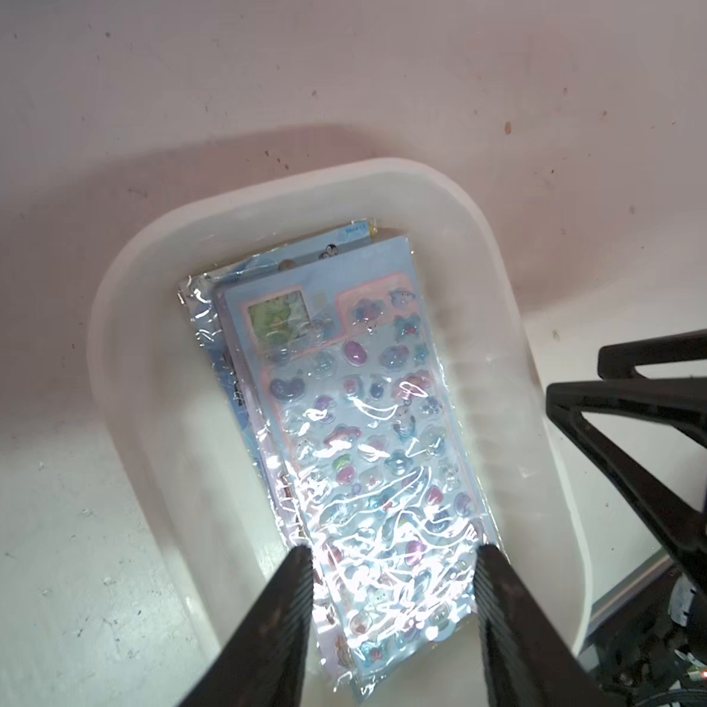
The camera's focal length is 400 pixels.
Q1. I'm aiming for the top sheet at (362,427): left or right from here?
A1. The top sheet at (362,427)? left.

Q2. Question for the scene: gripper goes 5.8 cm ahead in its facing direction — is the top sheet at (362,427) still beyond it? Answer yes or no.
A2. yes

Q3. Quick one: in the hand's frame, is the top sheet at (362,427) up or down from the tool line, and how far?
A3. Move 4.3 cm down.

